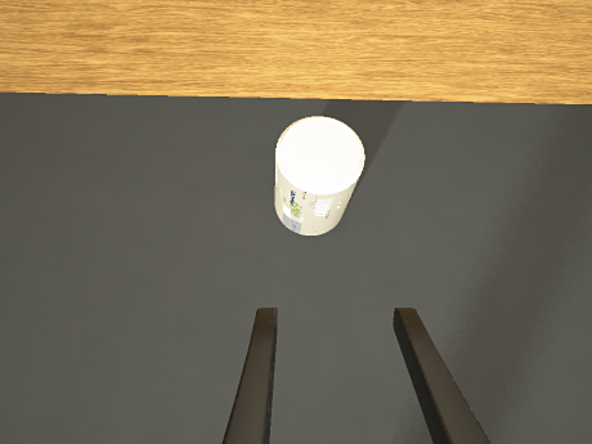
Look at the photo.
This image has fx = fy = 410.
Which one is more distant from the lens: the can at [315, 174] or the spot at [465, 0]? Use a full sentence.

In this photo, of the can at [315, 174] and the spot at [465, 0], the more distant one is the spot at [465, 0].

Need the closer of the spot at [203, 111] and the spot at [300, 85] to the camera. Use a full sentence.

Of the spot at [203, 111] and the spot at [300, 85], the lower depth value goes to the spot at [203, 111].

i need the depth for the spot at [472, 66]
Use a full sentence.

The spot at [472, 66] has a depth from the camera of 144.9 cm.

what is distance between the can at [315, 174] and the spot at [300, 85]
Use a full sentence.

As the crow flies, the can at [315, 174] to the spot at [300, 85] is 113.5 cm.

between the spot at [417, 151] and the spot at [467, 430] which is further from camera
Use a full sentence.

Comparing the spot at [467, 430] and the spot at [417, 151], the more distant object is the spot at [417, 151].

Estimate the camera's range to the spot at [582, 318]. Use a full sentence.

The distance from the camera to the spot at [582, 318] is 40.7 cm.

